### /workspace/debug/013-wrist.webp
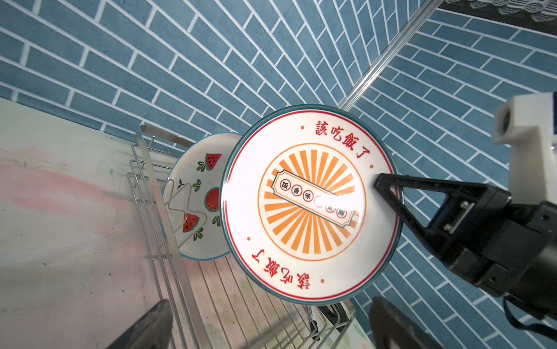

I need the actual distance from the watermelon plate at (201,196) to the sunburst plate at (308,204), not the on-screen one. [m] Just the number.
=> 0.212
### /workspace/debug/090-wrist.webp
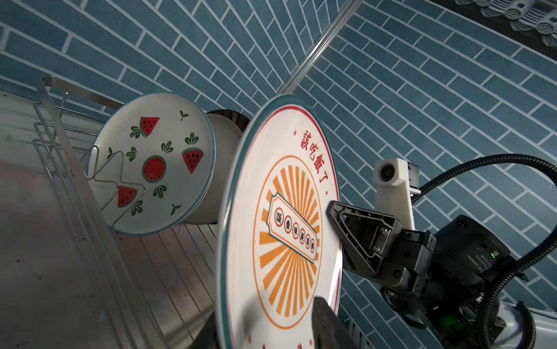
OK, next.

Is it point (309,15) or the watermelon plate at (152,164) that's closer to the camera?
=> watermelon plate at (152,164)
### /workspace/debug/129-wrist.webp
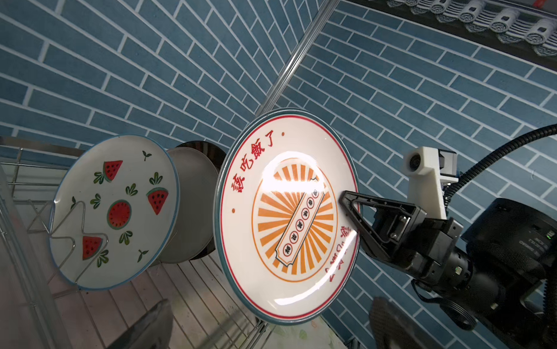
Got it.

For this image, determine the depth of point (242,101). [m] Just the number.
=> 0.762
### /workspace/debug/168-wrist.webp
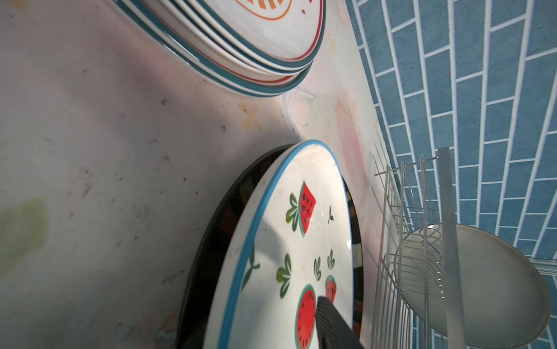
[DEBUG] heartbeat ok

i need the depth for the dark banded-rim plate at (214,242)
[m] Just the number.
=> 0.091
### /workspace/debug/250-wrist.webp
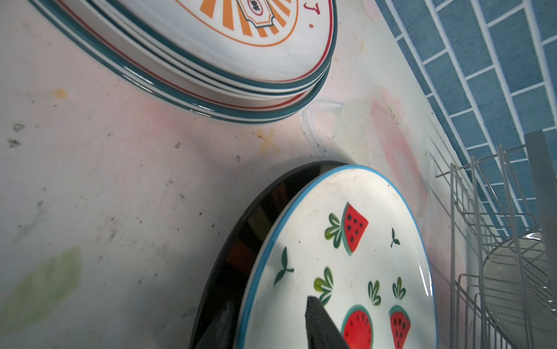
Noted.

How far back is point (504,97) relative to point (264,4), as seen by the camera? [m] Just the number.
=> 0.240
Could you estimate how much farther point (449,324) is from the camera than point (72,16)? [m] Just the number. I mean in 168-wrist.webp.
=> 0.121
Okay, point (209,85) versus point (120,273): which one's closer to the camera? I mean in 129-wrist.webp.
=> point (120,273)
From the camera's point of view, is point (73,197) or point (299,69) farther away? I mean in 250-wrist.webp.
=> point (299,69)
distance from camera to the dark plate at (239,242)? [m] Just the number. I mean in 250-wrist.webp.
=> 0.099
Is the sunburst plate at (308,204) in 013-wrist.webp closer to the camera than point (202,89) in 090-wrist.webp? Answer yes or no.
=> Yes
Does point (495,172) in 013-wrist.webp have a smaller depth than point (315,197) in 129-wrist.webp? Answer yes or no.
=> No
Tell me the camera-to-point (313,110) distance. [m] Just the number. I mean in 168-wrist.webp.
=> 0.235
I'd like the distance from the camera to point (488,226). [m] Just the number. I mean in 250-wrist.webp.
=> 0.500
